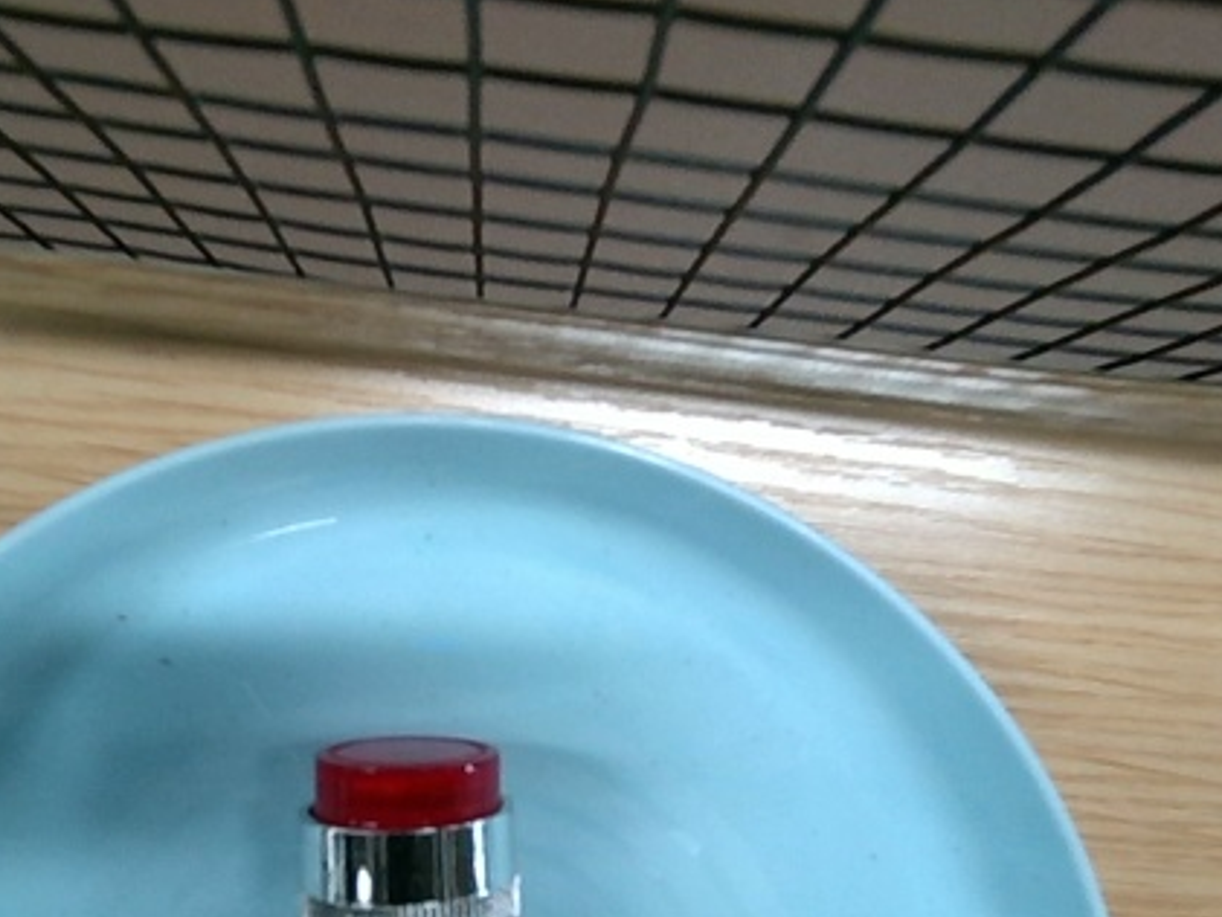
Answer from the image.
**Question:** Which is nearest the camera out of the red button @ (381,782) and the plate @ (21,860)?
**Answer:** Looks like the red button.

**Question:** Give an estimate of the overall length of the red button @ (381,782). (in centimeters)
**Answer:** About 2.3 cm.

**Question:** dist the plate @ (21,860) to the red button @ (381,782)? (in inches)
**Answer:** Approximately 2.4 in.

